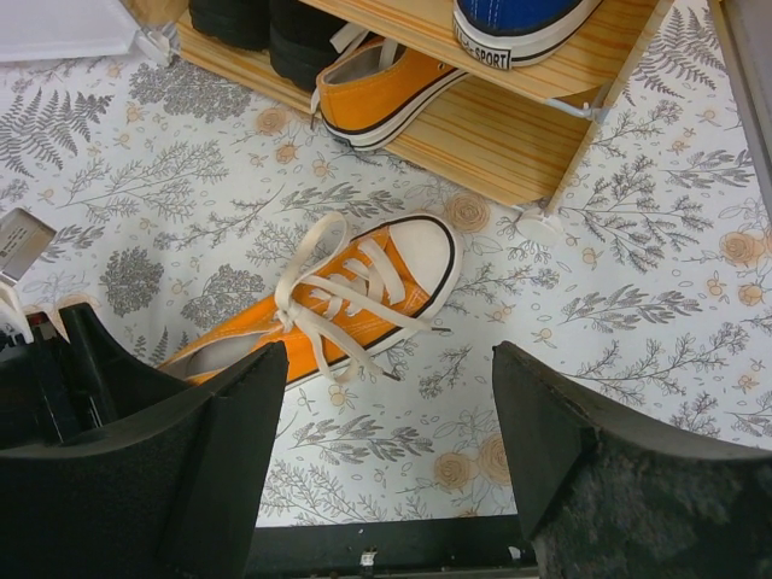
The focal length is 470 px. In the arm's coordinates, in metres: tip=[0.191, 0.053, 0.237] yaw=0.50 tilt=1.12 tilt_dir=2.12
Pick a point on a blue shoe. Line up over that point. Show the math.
Blue shoe: at (504, 33)
Going straight down, the gripper lands at: (418, 389)
Gap right in the image: about 0.053 m
Gap up in the image: about 0.169 m
Image right, in the arm's axes = (cos(yaw), sin(yaw)) = (cos(0.50), sin(0.50)) = (0.878, 0.479)
Image up, in the arm's axes = (-sin(yaw), cos(yaw)) = (-0.479, 0.878)
Move = gap right * image right + gap up * image up = 0.053 * (0.878, 0.479) + 0.169 * (-0.479, 0.878) = (-0.034, 0.174) m
New position = tip + move = (0.191, 0.053) + (-0.034, 0.174) = (0.157, 0.227) m
Distance to move = sqrt((-0.034)^2 + 0.174^2) = 0.177 m
Lined up already (within 0.02 m)? 0.177 >= 0.02, so no
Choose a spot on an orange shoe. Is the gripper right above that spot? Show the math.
Orange shoe: at (374, 294)
Going straight down, the gripper lands at: (418, 389)
Gap right in the image: about -0.029 m
Gap up in the image: about 0.065 m
Image right, in the arm's axes = (cos(yaw), sin(yaw)) = (cos(0.50), sin(0.50)) = (0.878, 0.479)
Image up, in the arm's axes = (-sin(yaw), cos(yaw)) = (-0.479, 0.878)
Move = gap right * image right + gap up * image up = -0.029 * (0.878, 0.479) + 0.065 * (-0.479, 0.878) = (-0.057, 0.043) m
New position = tip + move = (0.191, 0.053) + (-0.057, 0.043) = (0.134, 0.096) m
Distance to move = sqrt((-0.057)^2 + 0.043^2) = 0.071 m
Lined up (within 0.02 m)? 0.071 >= 0.02, so no
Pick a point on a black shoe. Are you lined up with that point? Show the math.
Black shoe: at (239, 23)
Going straight down, the gripper lands at: (418, 389)
Gap right in the image: about -0.150 m
Gap up in the image: about 0.310 m
Image right, in the arm's axes = (cos(yaw), sin(yaw)) = (cos(0.50), sin(0.50)) = (0.878, 0.479)
Image up, in the arm's axes = (-sin(yaw), cos(yaw)) = (-0.479, 0.878)
Move = gap right * image right + gap up * image up = -0.150 * (0.878, 0.479) + 0.310 * (-0.479, 0.878) = (-0.280, 0.200) m
New position = tip + move = (0.191, 0.053) + (-0.280, 0.200) = (-0.089, 0.253) m
Distance to move = sqrt((-0.280)^2 + 0.200^2) = 0.344 m
Lined up (within 0.02 m)? 0.344 >= 0.02, so no
